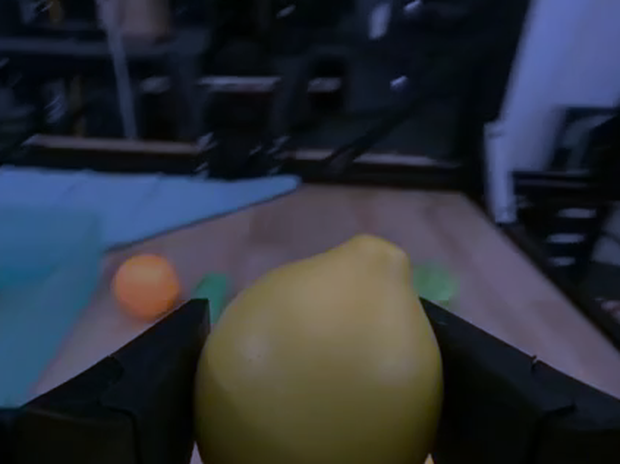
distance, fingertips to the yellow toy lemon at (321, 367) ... 1.5 inches.
